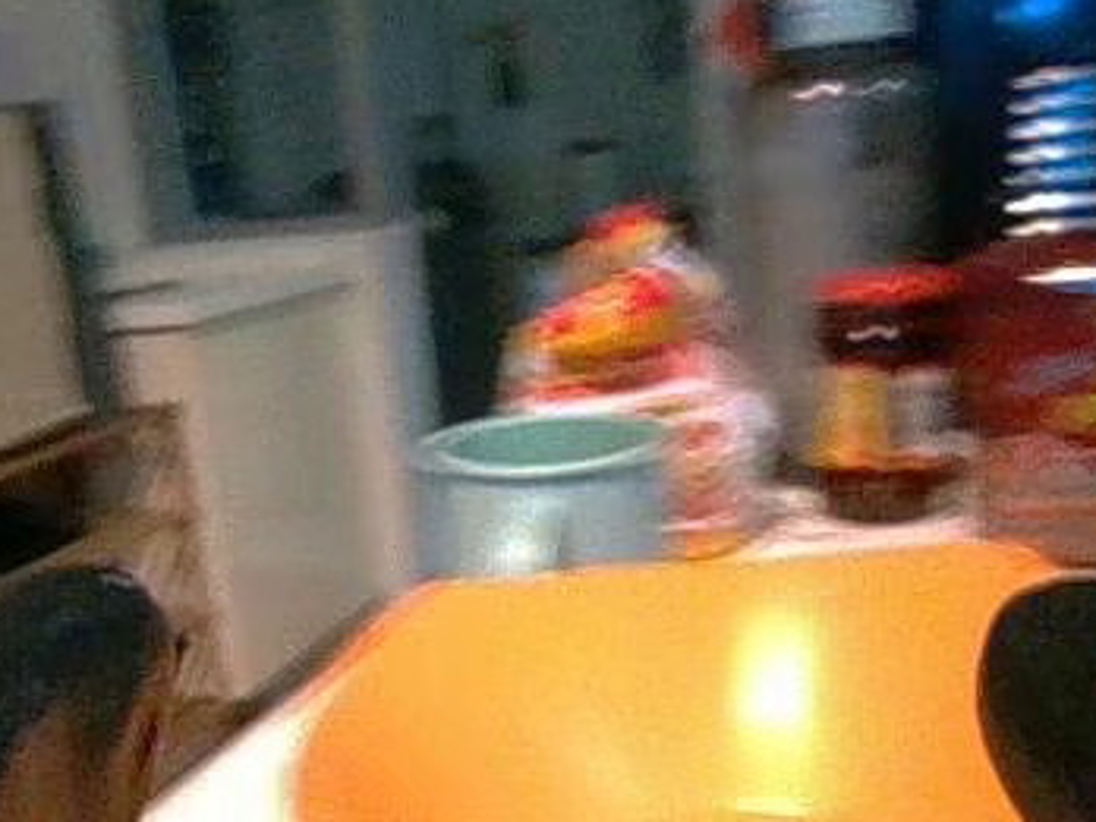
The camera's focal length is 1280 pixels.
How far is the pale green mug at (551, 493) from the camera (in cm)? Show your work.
Actual size ~ 7.8 cm
Edges: (426, 500), (665, 487)
Apparent size = sqrt((665 - 426)**2 + (500 - 487)**2) = 239 px
Distance = focal length * actual size / apparent size = 1280 * 7.8 / 239 = 41.8 cm
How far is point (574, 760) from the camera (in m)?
0.30
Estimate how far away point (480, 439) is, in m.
0.45
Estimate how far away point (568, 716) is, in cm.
31.0
